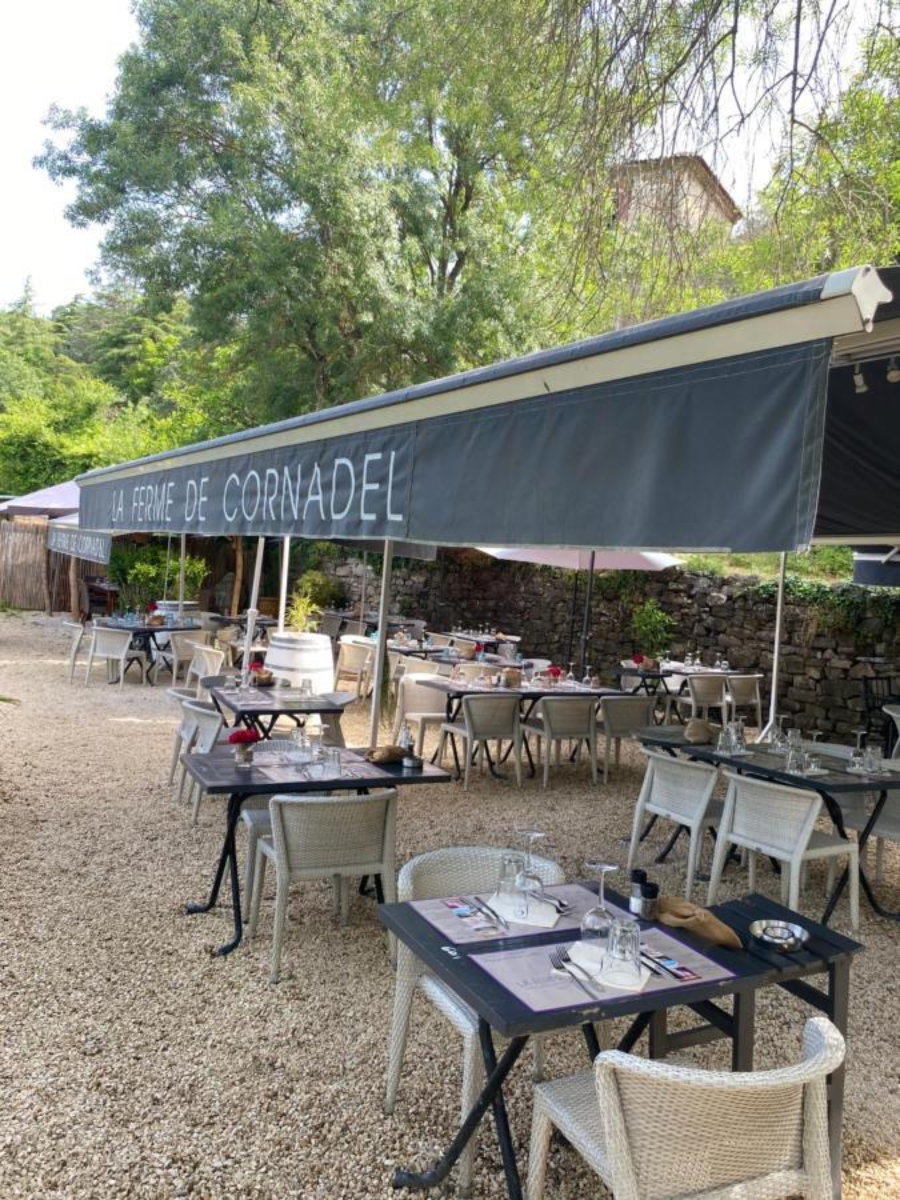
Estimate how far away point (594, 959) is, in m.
2.086
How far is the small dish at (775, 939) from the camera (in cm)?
234.8
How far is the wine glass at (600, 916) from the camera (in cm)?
223.4
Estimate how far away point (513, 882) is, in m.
2.494
